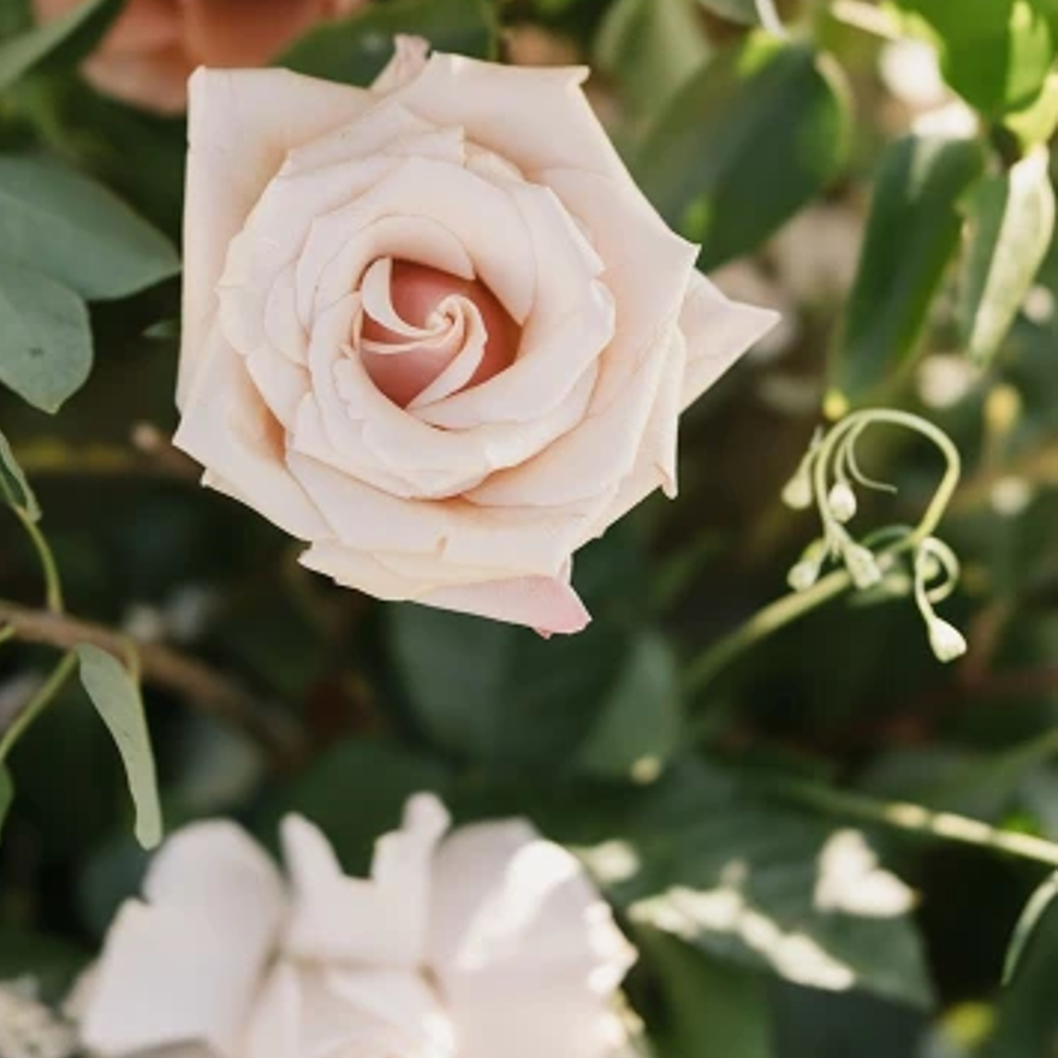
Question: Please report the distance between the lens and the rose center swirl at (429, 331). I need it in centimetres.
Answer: 46.2cm

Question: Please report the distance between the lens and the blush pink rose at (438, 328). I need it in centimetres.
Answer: 46.2cm

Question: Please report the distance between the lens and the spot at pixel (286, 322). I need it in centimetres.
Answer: 45.5cm

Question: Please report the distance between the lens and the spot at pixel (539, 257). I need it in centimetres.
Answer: 46.0cm

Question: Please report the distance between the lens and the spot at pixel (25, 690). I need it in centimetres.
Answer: 62.8cm

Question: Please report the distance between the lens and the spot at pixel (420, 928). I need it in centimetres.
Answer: 54.5cm

